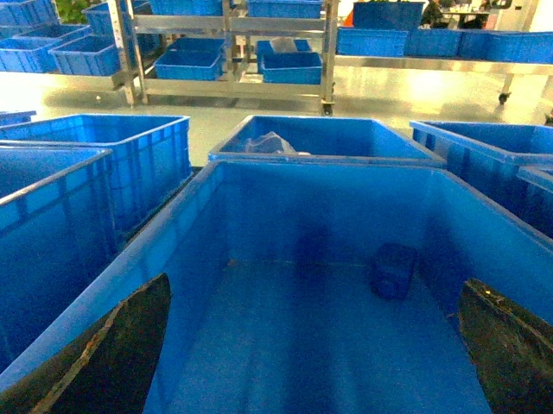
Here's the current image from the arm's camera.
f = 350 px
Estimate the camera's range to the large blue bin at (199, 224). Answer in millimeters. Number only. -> 378
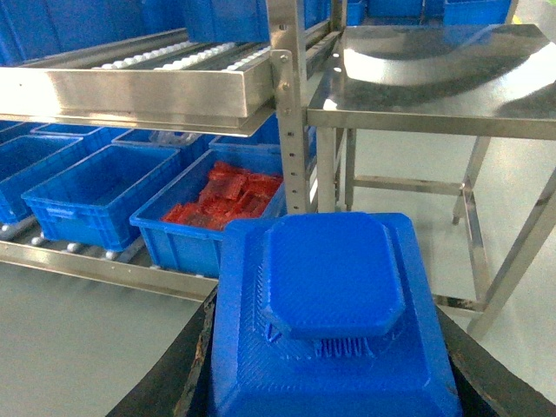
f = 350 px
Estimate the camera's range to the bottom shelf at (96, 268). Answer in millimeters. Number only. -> 1036
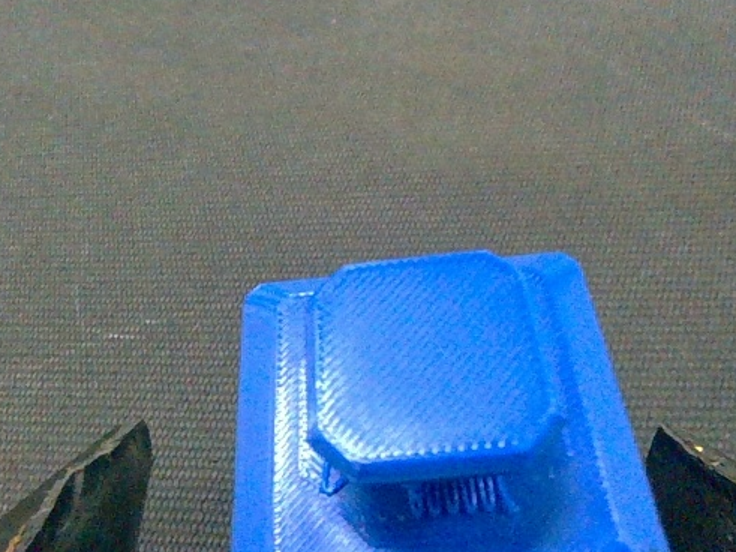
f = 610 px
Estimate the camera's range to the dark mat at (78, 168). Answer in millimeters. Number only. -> 212
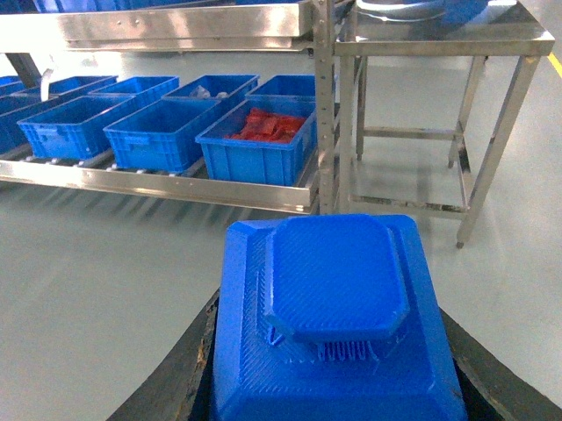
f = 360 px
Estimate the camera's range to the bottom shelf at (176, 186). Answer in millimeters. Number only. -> 1328
